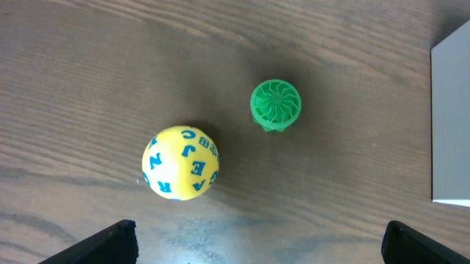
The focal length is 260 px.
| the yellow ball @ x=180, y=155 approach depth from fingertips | 108 millimeters |
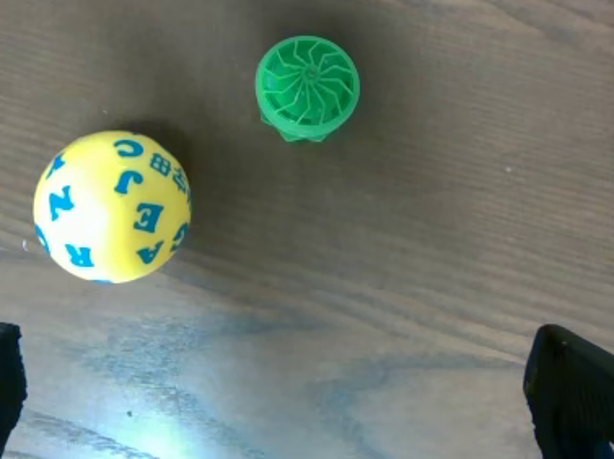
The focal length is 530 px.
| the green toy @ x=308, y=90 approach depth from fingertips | 176 millimeters |
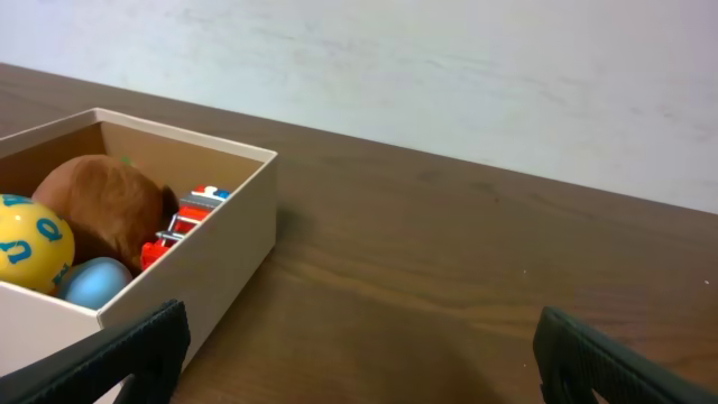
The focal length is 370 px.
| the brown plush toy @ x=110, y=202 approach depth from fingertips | 165 millimeters |
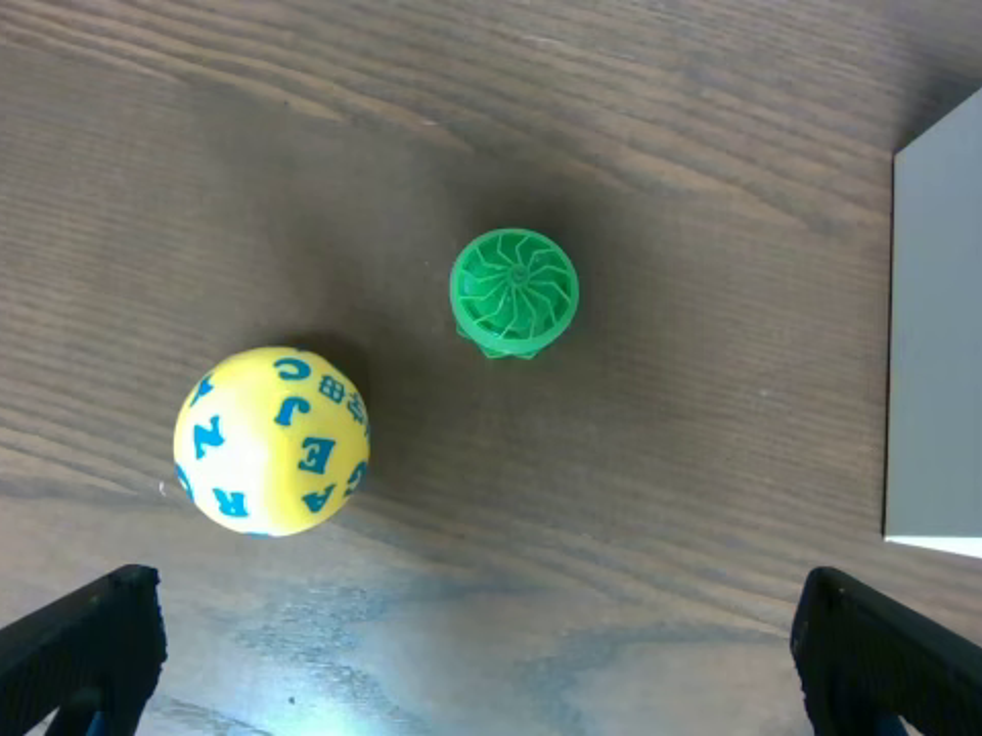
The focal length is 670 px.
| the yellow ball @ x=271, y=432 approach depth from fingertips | 105 millimeters |
